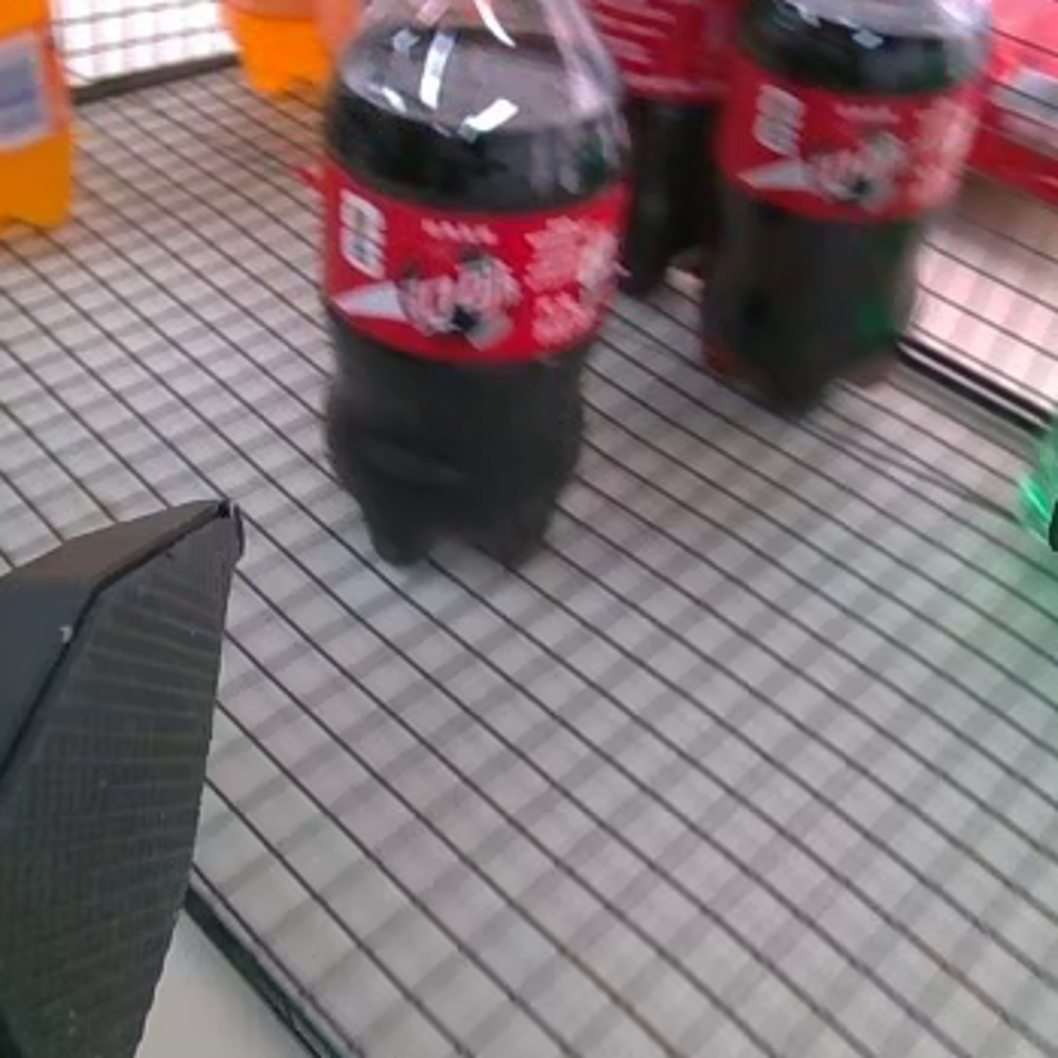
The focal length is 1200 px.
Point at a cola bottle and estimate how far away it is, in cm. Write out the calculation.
Position in the image: (480, 201)
Edge pixels: (325, 178), (626, 178)
Size in pixels = 626 − 325 = 301 px
True size ≈ 6.0 cm
Distance = focal length × true size ÷ size in pixels = 1200 × 6.0 ÷ 301 = 23.9 cm
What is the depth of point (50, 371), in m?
0.34
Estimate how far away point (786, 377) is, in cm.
33.8
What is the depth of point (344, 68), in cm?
23.2
